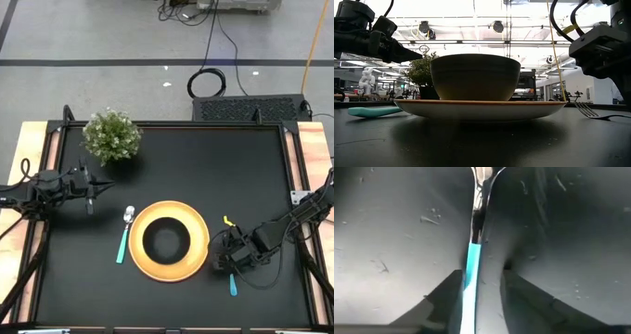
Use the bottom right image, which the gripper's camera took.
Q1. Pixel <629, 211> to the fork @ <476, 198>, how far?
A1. Looks like 5.7 centimeters.

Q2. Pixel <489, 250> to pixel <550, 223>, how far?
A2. Looks like 2.8 centimeters.

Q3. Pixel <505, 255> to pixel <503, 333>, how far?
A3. Looks like 4.8 centimeters.

